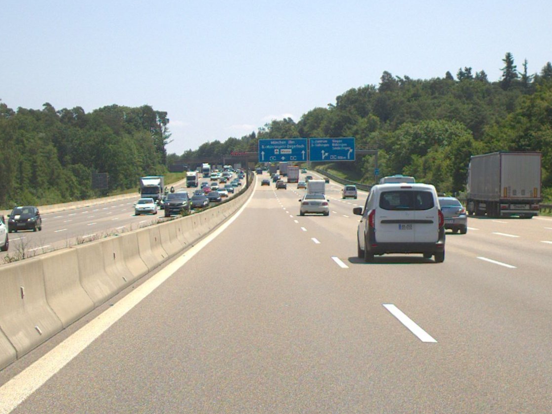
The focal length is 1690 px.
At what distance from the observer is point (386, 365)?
15.2m

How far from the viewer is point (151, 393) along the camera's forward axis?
12.9m

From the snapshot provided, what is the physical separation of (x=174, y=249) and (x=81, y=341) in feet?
68.8

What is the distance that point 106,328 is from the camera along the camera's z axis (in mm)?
18885

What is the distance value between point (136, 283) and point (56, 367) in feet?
40.8

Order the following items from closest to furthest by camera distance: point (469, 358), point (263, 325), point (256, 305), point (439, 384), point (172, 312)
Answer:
point (439, 384) → point (469, 358) → point (263, 325) → point (172, 312) → point (256, 305)

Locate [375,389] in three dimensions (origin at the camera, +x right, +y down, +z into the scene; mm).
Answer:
(786, 1428, 13357)

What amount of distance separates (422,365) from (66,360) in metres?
3.23

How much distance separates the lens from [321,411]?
11908 millimetres

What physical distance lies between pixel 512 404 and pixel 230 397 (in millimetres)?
2094

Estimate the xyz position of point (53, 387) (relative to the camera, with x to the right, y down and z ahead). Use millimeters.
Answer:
(-1761, 1419, 13415)

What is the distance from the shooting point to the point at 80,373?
566 inches

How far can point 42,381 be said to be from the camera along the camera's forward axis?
1373 centimetres

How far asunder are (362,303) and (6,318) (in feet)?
30.4

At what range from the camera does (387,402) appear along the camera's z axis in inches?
494

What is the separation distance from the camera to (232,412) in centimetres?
1189

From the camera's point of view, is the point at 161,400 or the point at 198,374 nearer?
the point at 161,400

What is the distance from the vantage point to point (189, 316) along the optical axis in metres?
21.0

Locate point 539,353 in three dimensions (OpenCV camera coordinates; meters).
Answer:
(2.56, 1.41, 16.43)

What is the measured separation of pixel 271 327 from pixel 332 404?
6.91m

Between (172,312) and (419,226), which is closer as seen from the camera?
(172,312)

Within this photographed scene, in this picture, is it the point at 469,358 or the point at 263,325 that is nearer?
the point at 469,358

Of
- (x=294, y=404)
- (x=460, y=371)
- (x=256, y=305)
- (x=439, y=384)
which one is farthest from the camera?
(x=256, y=305)
